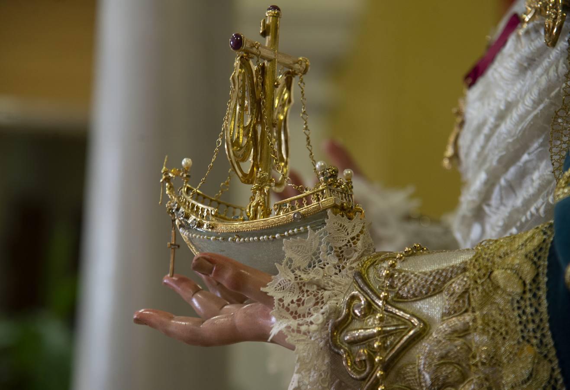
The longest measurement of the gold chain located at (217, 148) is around 13.6 cm.
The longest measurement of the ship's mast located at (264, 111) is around 19.0 cm.
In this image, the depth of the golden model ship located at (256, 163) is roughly 86.4 cm.
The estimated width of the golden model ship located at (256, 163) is 16.4 cm.
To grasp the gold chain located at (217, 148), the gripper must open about 0.3 cm.
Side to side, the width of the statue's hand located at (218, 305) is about 7.2 cm.
